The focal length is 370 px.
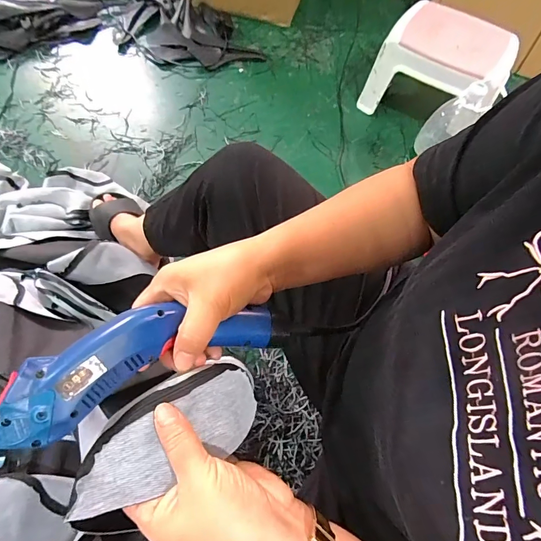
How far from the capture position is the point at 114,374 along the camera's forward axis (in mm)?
247

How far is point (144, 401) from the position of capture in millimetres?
259

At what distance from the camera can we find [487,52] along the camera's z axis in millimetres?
917

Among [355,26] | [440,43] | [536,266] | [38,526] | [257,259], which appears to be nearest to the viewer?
[536,266]

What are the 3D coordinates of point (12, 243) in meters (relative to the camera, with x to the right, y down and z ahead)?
(-0.513, -0.052, 0.728)

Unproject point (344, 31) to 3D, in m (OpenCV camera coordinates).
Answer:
(0.234, -0.754, 1.220)

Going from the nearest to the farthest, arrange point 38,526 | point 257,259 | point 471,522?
point 471,522 < point 257,259 < point 38,526

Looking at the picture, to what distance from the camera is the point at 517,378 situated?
0.679ft

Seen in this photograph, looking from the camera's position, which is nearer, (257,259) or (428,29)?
(257,259)

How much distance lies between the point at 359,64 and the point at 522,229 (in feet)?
3.677

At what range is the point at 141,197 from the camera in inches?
36.19

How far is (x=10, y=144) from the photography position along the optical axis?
0.958 m

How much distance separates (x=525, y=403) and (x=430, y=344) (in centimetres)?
5.8

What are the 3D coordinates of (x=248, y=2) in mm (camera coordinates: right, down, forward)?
(-79, -918, 1316)

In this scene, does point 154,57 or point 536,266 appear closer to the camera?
point 536,266

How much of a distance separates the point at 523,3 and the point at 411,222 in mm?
1156

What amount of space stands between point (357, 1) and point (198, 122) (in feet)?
2.433

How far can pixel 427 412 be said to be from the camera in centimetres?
22.6

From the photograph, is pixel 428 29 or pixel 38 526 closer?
pixel 38 526

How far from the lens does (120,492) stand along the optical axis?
236mm

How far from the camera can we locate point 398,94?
1.097 m

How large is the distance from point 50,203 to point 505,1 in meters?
1.312
